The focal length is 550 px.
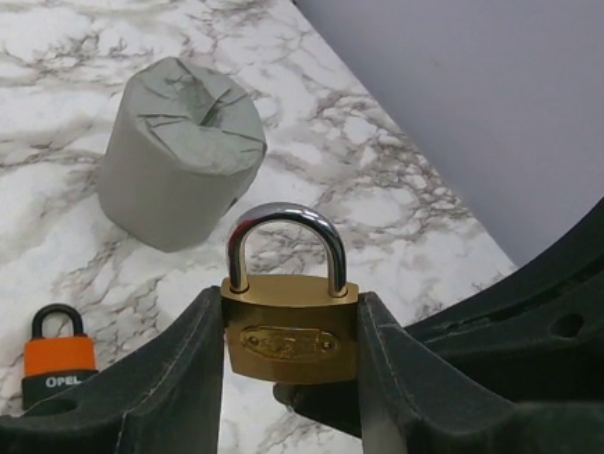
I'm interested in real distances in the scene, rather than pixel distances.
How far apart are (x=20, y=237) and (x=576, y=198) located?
58.1cm

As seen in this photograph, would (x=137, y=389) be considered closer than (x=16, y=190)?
Yes

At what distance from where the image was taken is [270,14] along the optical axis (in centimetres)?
74.0

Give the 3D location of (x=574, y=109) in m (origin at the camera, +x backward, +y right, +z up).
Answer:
(-0.608, 0.308, 0.133)

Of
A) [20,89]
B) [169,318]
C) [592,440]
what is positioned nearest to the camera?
[592,440]

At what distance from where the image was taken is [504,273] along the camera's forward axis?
0.641m

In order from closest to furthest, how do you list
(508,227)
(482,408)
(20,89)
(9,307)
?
(482,408)
(9,307)
(20,89)
(508,227)

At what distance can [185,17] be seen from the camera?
651 mm

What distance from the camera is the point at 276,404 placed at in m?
0.420

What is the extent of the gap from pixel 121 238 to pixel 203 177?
0.111 m

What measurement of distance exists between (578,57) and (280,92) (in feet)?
1.100

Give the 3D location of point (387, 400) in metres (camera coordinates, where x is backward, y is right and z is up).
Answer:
(-0.080, 0.013, -0.026)

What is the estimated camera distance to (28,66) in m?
0.504

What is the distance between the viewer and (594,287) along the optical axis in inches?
5.83

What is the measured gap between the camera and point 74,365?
350mm

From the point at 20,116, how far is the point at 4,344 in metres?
0.208

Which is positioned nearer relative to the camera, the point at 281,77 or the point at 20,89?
the point at 20,89

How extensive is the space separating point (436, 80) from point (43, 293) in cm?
54.5

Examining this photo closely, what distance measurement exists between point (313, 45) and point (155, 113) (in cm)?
41.9

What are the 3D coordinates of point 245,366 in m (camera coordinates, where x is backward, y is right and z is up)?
(-0.150, -0.015, -0.039)

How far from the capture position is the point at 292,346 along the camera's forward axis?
145 millimetres

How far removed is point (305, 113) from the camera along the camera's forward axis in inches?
25.46

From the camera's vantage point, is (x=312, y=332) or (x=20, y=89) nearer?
(x=312, y=332)
